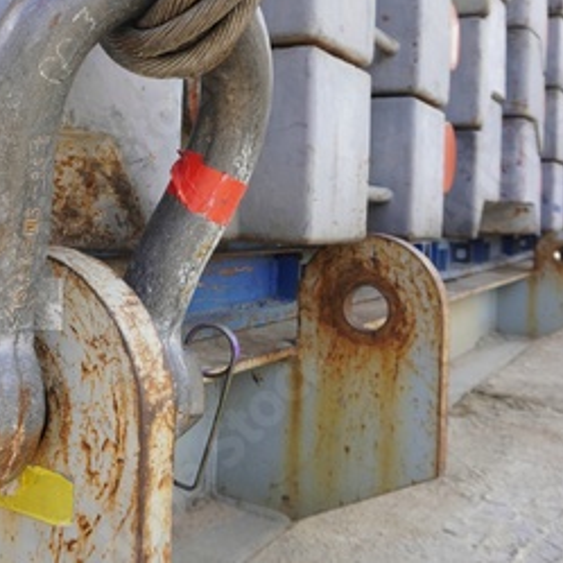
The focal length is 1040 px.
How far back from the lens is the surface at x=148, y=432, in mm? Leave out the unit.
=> 685
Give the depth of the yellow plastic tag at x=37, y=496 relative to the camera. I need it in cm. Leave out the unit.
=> 73.2
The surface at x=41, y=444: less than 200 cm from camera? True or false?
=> true
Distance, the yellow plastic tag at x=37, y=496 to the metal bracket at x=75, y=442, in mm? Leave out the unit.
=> 58
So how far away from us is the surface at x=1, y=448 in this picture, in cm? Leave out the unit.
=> 68.4
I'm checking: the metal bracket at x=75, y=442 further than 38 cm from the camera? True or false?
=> true
